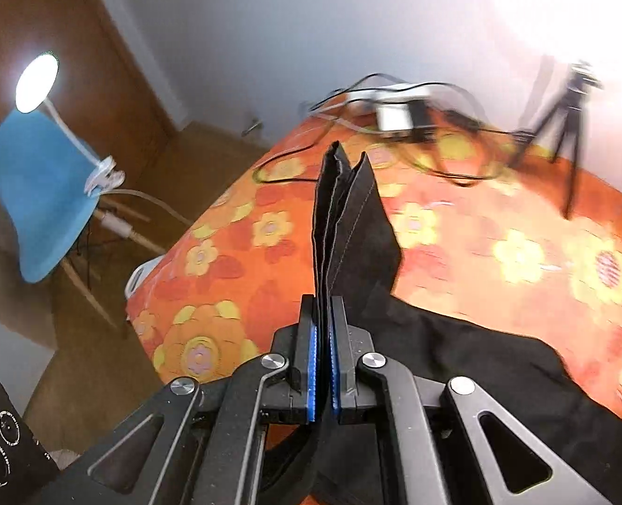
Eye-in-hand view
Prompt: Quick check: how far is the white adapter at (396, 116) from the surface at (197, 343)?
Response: ~45.1 centimeters

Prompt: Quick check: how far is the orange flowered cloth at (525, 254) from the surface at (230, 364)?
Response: ~38.4 centimeters

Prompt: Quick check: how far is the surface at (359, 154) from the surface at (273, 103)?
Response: ~51.4 centimeters

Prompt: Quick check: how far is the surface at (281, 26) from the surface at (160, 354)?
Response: ~70.6 centimeters

